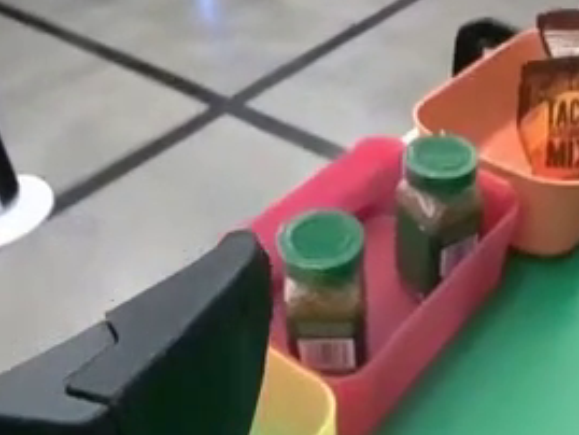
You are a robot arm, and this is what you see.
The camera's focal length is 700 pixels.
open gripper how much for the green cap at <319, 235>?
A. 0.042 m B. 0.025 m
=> A
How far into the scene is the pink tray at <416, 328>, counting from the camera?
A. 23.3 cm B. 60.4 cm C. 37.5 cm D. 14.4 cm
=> C
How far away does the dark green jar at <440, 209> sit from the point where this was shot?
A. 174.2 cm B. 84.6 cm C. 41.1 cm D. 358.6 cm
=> C
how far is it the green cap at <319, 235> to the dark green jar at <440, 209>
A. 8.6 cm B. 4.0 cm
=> A
